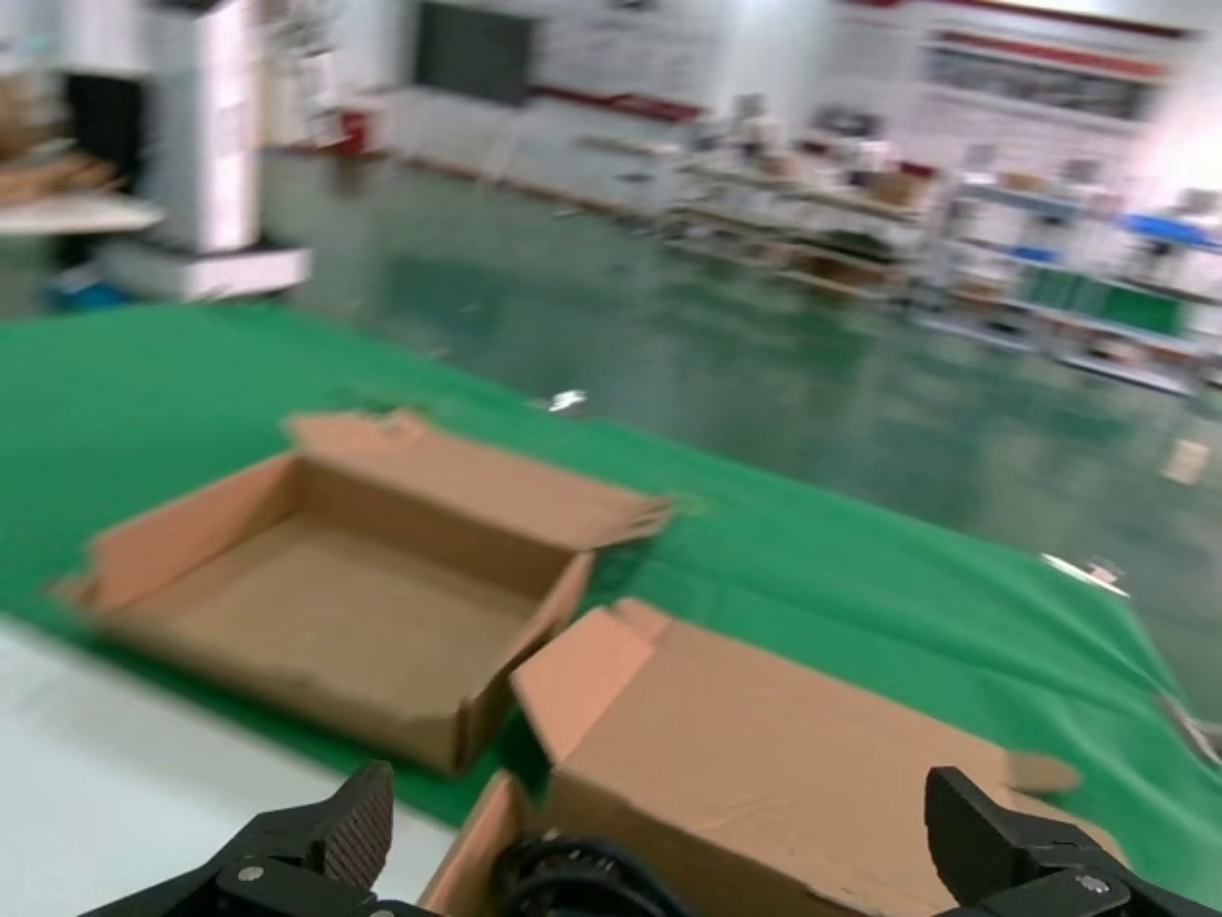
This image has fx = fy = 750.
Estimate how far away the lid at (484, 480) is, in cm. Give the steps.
Actual span ≈ 31.1 cm
Edges: (295, 416), (650, 536)
Span in pixels = √((650 − 295)² + (536 − 416)²) = 375 px
Distance = focal length × actual span ÷ span in pixels = 750 × 31.1 ÷ 375 = 62.2 cm
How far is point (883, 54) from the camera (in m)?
5.40
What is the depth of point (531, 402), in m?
0.93
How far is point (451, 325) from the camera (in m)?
3.87
